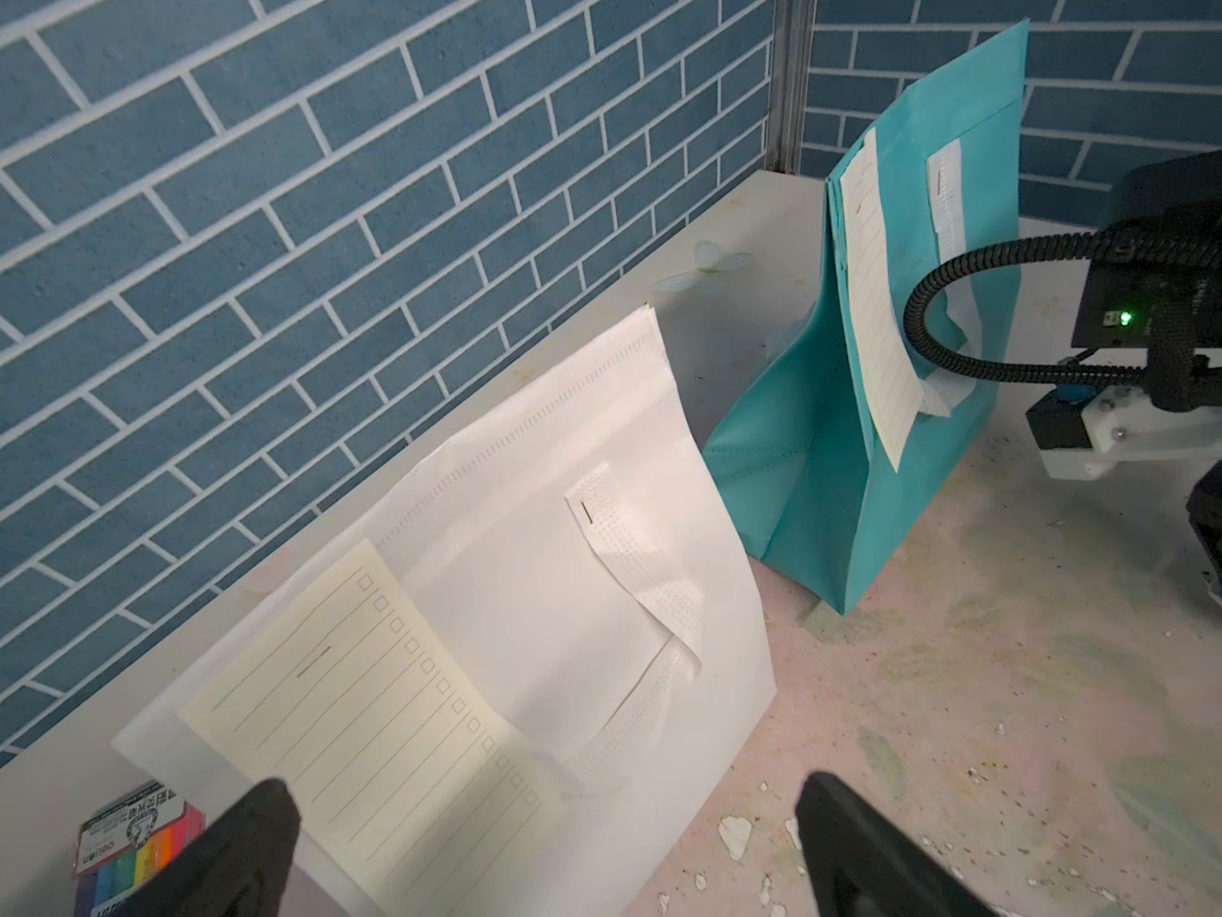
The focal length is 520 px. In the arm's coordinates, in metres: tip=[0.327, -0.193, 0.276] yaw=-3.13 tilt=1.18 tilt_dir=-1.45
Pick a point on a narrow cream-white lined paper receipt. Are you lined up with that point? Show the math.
Narrow cream-white lined paper receipt: at (348, 707)
Going straight down, the gripper lands at: (657, 895)
Error right in the image ≈ -0.078 m
Error up in the image ≈ 0.034 m
Image right, in the arm's axes = (cos(yaw), sin(yaw)) = (cos(-3.13), sin(-3.13)) = (-1.000, -0.012)
Image up, in the arm's axes = (-sin(yaw), cos(yaw)) = (0.012, -1.000)
Move = error right * image right + error up * image up = -0.078 * (-1.000, -0.012) + 0.034 * (0.012, -1.000) = (0.078, -0.033) m
New position = tip + move = (0.327, -0.193) + (0.078, -0.033) = (0.405, -0.226) m
Length of the move = sqrt(0.078^2 + (-0.033)^2) = 0.085 m
Lined up (within 0.02 m)? 0.085 >= 0.02, so no
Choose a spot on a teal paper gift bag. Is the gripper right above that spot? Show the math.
Teal paper gift bag: at (804, 450)
Going straight down, the gripper lands at: (657, 895)
Error right in the image ≈ 0.126 m
Error up in the image ≈ 0.204 m
Image right, in the arm's axes = (cos(yaw), sin(yaw)) = (cos(-3.13), sin(-3.13)) = (-1.000, -0.012)
Image up, in the arm's axes = (-sin(yaw), cos(yaw)) = (0.012, -1.000)
Move = error right * image right + error up * image up = 0.126 * (-1.000, -0.012) + 0.204 * (0.012, -1.000) = (-0.124, -0.206) m
New position = tip + move = (0.327, -0.193) + (-0.124, -0.206) = (0.203, -0.399) m
Length of the move = sqrt((-0.124)^2 + (-0.206)^2) = 0.240 m
Lined up (within 0.02 m)? 0.240 >= 0.02, so no
